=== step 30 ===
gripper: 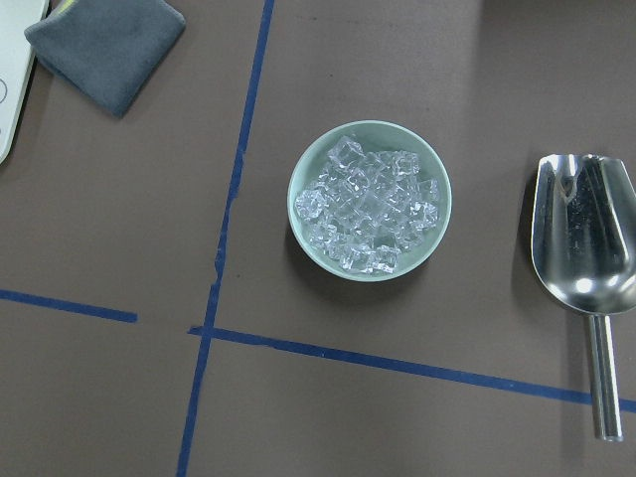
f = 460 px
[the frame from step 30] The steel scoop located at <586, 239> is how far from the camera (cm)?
39.3

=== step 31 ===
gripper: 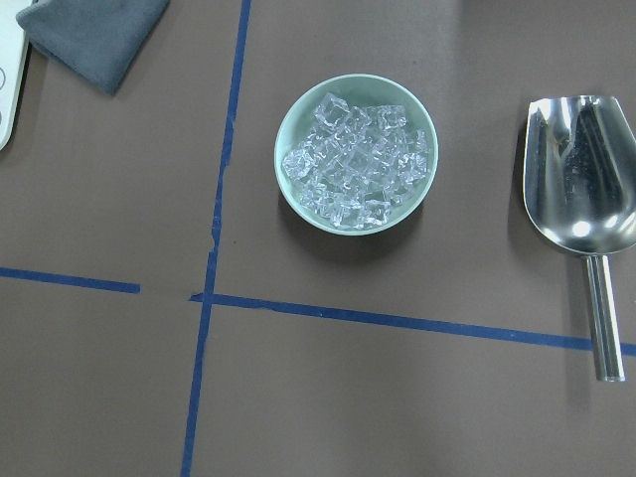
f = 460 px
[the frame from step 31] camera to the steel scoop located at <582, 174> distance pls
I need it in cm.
38.3

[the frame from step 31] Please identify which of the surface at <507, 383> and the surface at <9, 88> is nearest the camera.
surface at <507, 383>

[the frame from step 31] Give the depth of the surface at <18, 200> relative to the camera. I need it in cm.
49.1

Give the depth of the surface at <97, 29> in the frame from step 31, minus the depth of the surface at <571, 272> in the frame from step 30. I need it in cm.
8.8

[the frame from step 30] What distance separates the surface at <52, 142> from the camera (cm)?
47.8

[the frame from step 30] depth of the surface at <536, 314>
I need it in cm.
41.2

